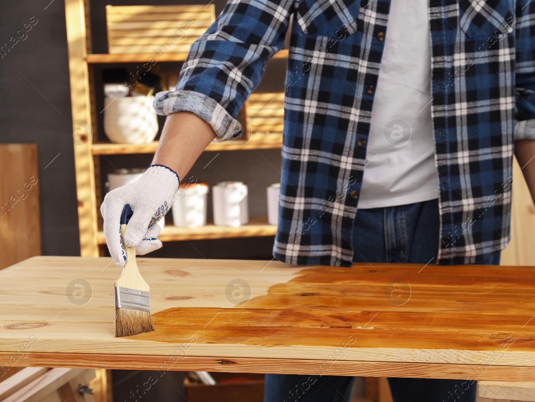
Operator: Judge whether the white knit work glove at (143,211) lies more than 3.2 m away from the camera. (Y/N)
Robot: N
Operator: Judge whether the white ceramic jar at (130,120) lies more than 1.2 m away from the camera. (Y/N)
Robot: Y
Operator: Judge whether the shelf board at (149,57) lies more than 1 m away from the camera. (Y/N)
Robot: Y
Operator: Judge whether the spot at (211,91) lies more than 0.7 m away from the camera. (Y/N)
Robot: Y
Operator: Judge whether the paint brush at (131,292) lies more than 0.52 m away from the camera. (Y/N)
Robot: Y
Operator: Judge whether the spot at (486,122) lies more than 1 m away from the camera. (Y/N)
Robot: Y
